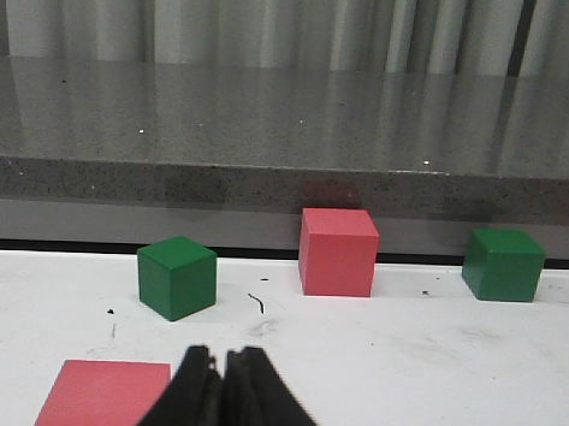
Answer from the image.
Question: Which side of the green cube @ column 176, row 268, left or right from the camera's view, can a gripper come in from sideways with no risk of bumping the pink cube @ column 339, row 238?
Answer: Left

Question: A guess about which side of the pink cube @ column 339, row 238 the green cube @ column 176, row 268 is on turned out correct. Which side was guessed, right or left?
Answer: Left

